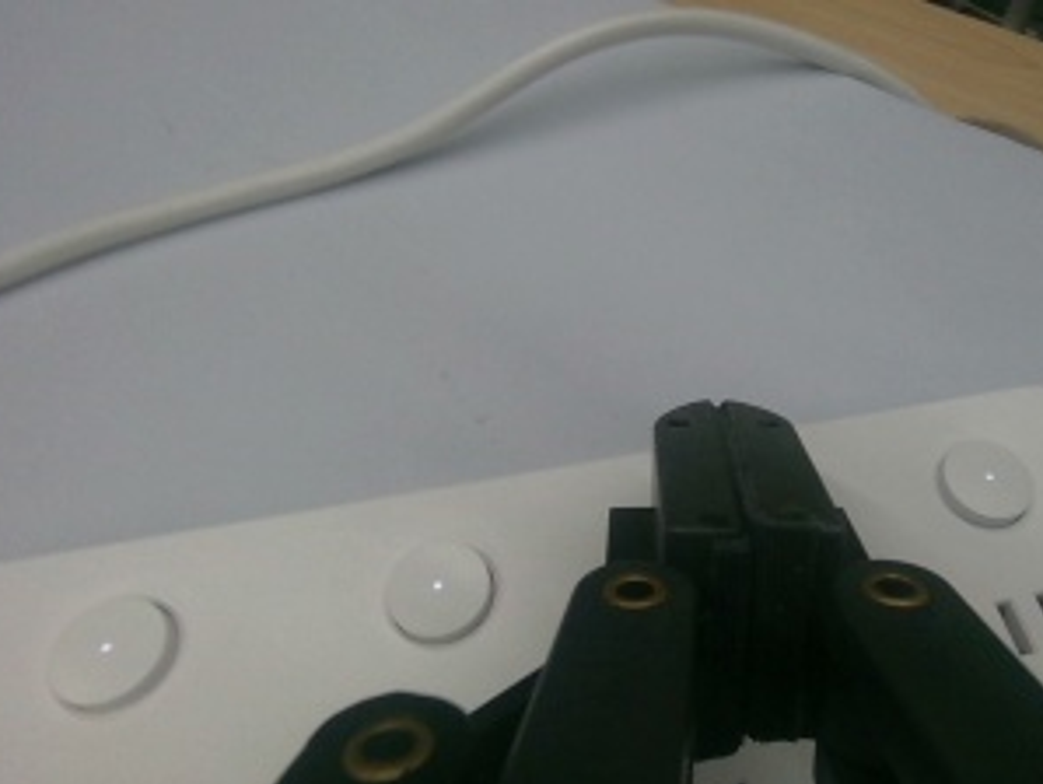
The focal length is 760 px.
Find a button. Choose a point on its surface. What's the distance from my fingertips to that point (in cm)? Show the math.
Where the fingertips would meet: at (692, 478), depth ≈ 11.2 cm
Button: at (985, 481), depth ≈ 11.7 cm
Forward = object depth − fingertip depth = 11.7 − 11.2 = 0.5 cm
Right of the fingertips ≈ 4.6 cm
Down from the fingertips ≈ 0.1 cm
Distance = √(forward² + right² + down²) = √(0.5² + 4.6² + 0.1²) = 4.6 cm
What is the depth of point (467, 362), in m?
0.16
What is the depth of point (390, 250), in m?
0.18
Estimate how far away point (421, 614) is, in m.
0.10
